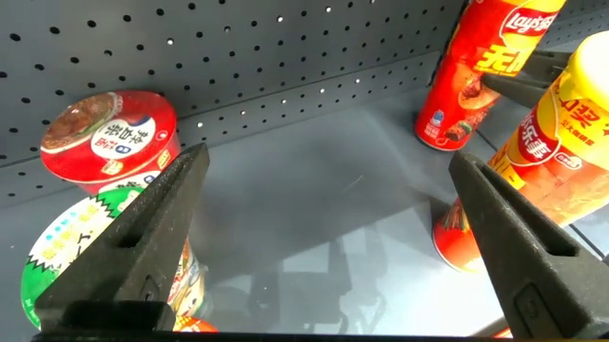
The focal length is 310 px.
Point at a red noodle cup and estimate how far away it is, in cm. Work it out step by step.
Position in the image: (110, 143)
Opposite edges: (41, 151), (175, 132)
Apparent size = √((175 - 41)² + (151 - 132)²) = 135 px
Physical size ≈ 10.1 cm
Distance = focal length · physical size / apparent size = 310 · 10.1 / 135 = 23.2 cm
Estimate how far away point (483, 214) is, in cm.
10.0
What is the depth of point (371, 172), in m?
0.364
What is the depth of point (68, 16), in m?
0.218
